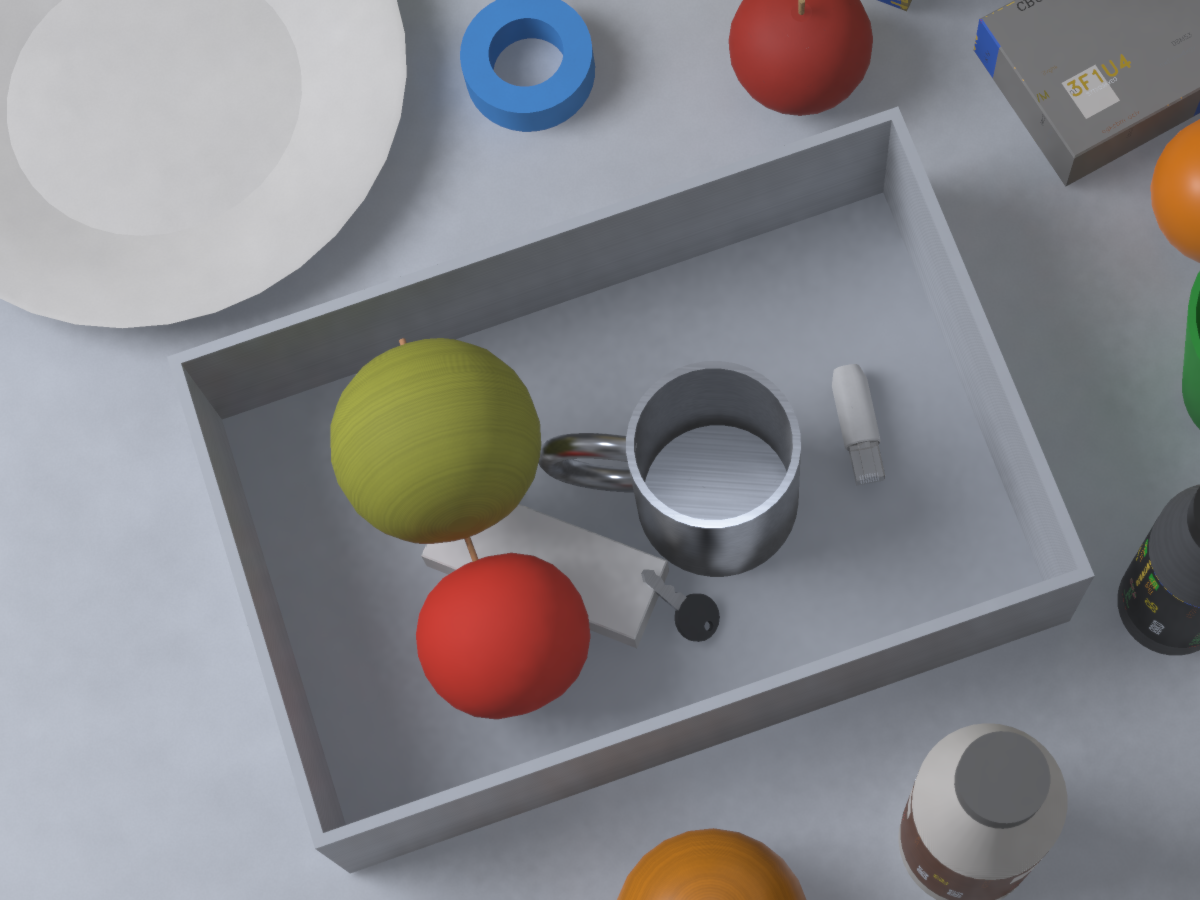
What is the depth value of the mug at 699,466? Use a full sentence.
The mug at 699,466 sits 95.8cm from the camera.
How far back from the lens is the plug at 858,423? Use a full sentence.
The depth of the plug at 858,423 is 95.0cm.
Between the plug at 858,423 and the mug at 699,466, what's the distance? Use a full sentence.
The distance separating the plug at 858,423 and the mug at 699,466 is roughly 6.6cm.
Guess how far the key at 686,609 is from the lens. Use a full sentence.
The distance from the camera to the key at 686,609 comes out to 93.3cm.
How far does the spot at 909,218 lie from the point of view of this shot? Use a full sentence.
The distance from the camera to the spot at 909,218 is 95.4cm.
